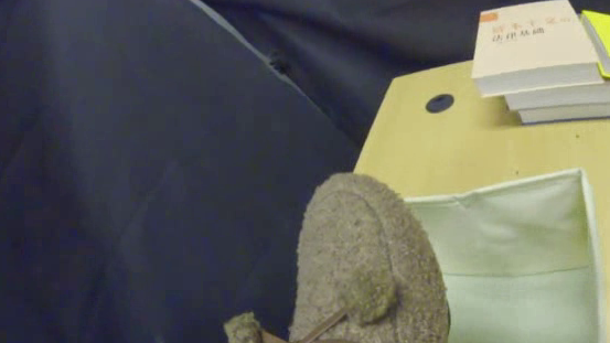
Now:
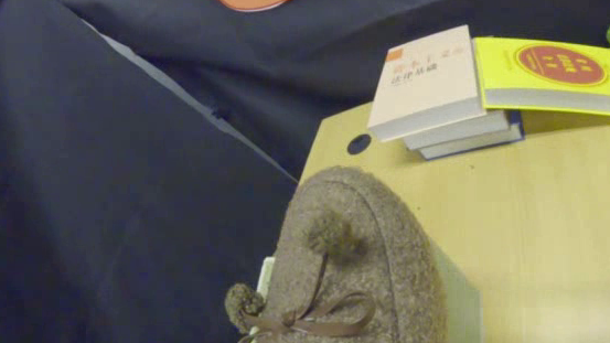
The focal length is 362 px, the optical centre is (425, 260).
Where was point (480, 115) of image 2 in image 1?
[593, 83]
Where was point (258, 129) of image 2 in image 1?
[318, 83]
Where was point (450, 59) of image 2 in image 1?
[557, 25]
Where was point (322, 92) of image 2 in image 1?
[397, 50]
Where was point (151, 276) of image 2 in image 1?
[182, 230]
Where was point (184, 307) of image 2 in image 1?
[215, 267]
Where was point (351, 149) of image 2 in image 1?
[430, 108]
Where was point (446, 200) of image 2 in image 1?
[547, 165]
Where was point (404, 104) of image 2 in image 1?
[510, 61]
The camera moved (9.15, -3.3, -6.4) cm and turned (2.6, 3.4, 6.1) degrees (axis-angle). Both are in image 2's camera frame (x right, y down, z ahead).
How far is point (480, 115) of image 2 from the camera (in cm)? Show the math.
In image 1: (593, 83)
Lens distortion: too large to triangulate
Depth by eye ≈ 45.9 cm
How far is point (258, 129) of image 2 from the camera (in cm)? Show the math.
In image 1: (318, 83)
Lens distortion: too large to triangulate
Depth by eye ≈ 88.1 cm
